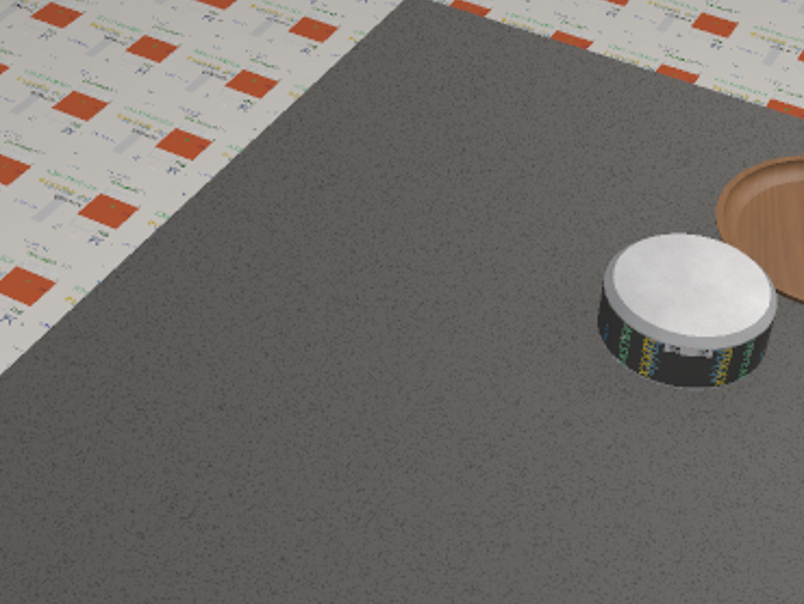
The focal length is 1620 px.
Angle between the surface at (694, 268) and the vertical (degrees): 90
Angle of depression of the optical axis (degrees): 41
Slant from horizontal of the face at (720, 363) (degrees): 90
